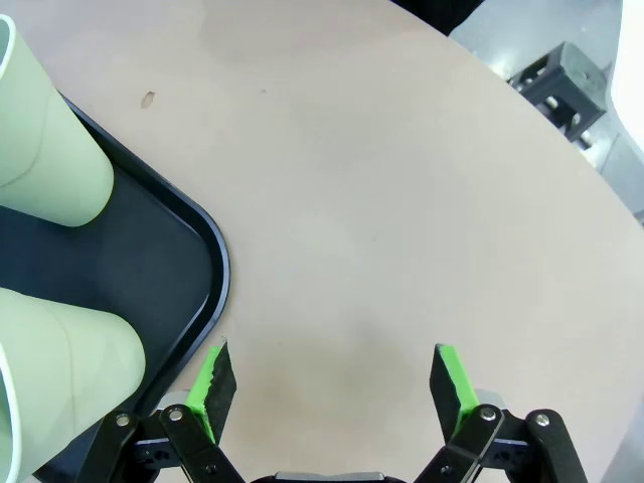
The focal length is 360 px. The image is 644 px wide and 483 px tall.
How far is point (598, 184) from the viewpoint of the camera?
30.6 cm

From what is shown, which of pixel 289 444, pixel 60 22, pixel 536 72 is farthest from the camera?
pixel 536 72

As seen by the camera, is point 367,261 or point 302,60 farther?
point 302,60

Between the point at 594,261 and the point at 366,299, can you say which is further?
the point at 594,261

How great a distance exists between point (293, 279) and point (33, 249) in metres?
0.215

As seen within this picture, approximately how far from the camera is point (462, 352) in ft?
0.849

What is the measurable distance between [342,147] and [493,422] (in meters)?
0.227

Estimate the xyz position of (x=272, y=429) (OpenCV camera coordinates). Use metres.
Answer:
(-0.035, 0.123, 0.234)

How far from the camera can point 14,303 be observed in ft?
0.346

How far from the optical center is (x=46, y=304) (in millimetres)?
137

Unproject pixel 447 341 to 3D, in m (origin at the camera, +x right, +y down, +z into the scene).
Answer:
(0.093, 0.066, 0.259)

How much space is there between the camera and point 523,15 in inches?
60.04

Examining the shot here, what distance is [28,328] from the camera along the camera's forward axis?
0.340 feet

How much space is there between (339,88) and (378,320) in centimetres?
18.8

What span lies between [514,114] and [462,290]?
18.5 centimetres

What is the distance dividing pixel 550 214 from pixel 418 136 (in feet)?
0.474

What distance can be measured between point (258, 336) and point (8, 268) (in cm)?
22.3

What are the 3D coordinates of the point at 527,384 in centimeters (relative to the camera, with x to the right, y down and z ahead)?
(17.3, 11.1, 26.1)

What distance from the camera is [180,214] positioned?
0.248 metres

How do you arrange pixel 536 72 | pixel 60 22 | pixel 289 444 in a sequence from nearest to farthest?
pixel 289 444
pixel 60 22
pixel 536 72

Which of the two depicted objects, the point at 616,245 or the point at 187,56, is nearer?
the point at 187,56

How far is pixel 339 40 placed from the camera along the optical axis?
0.955ft

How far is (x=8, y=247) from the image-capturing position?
0.741ft
